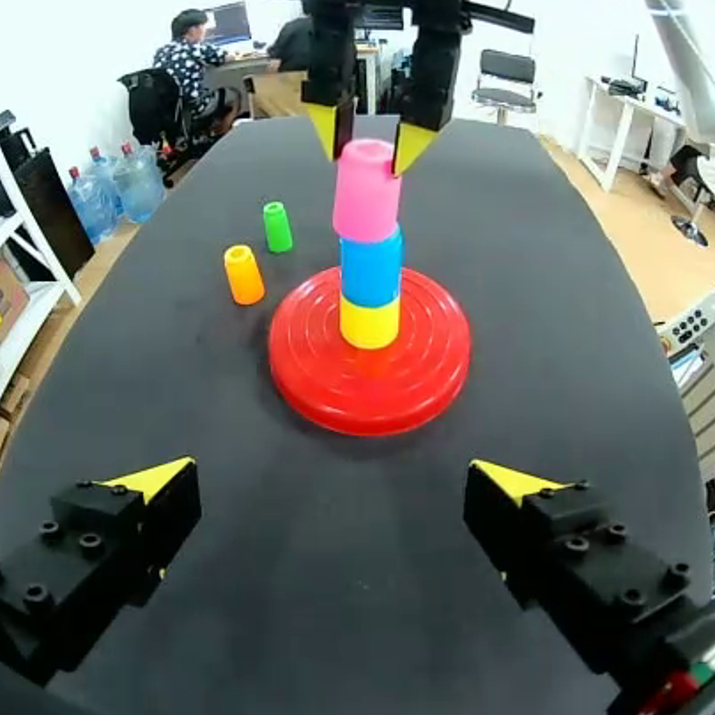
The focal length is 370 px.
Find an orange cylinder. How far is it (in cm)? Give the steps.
Position in the image: (239, 264)
Edge pixels: (233, 246), (252, 303)
Span in pixels = sqrt((252 - 233)**2 + (303 - 246)**2) = 60 px
Real span ~ 5.9 cm
Distance from the camera = focal length * real span / span in pixels = 370 * 5.9 / 60 = 36.4 cm
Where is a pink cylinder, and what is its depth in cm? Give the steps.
Position in the image: (367, 202)
Edge pixels: (337, 188), (399, 193)
Span in pixels = sqrt((399 - 337)**2 + (193 - 188)**2) = 62 px
Real span ~ 3.6 cm
Distance from the camera = focal length * real span / span in pixels = 370 * 3.6 / 62 = 21.5 cm
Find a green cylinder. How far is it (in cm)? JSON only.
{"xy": [280, 241], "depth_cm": 40.8}
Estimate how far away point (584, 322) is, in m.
0.321
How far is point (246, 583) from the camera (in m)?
0.199
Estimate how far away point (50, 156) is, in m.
1.291
